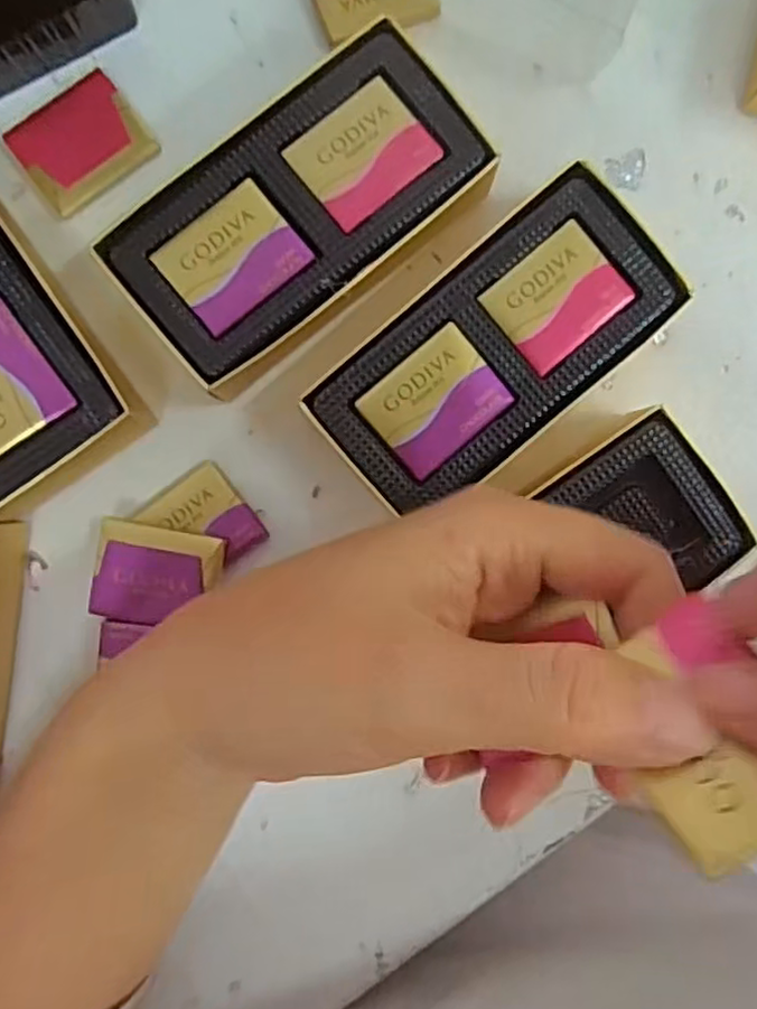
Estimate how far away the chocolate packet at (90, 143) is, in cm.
24.2
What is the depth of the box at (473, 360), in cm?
23.8
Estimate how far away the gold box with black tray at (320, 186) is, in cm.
23.5
